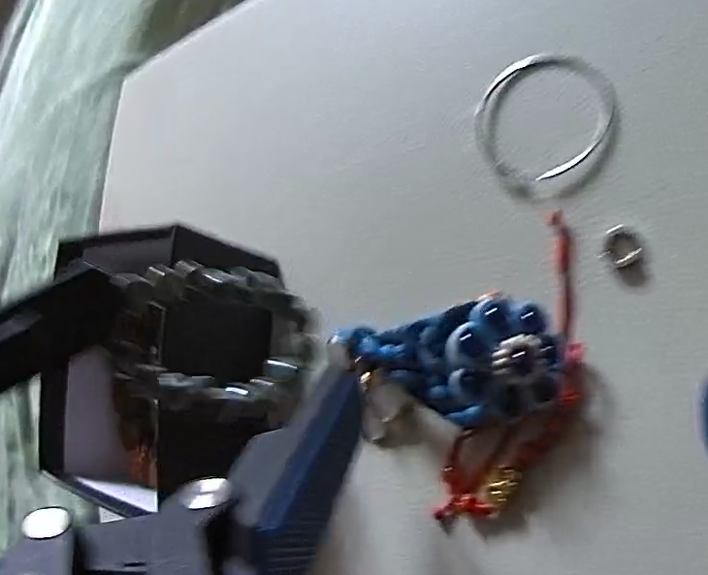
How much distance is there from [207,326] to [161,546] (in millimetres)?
155

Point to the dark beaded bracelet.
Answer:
(226, 338)

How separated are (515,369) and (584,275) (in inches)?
1.57

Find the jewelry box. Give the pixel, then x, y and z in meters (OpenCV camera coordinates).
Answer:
[170, 330], at (-0.068, 0.016, 0.214)

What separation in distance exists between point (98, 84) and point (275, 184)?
0.25 meters

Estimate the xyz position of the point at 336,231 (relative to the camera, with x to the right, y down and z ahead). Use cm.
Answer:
(-0.8, -2.3, 24.8)

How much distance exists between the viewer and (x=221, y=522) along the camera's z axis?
8.5cm

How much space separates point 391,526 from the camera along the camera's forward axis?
208 millimetres

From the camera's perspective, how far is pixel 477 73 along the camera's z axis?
22.2 centimetres

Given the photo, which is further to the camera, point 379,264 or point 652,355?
point 379,264

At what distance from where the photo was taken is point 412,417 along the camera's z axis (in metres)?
0.21

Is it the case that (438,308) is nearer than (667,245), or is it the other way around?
(667,245)

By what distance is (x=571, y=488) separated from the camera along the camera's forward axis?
17.3 centimetres

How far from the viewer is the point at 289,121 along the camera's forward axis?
27.9 centimetres

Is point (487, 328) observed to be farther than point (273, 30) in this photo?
No

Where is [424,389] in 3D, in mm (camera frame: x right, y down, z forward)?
(22, 34, 196)

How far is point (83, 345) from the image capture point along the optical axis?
13.1 centimetres

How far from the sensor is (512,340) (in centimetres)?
17.4

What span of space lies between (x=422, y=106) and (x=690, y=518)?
0.599ft
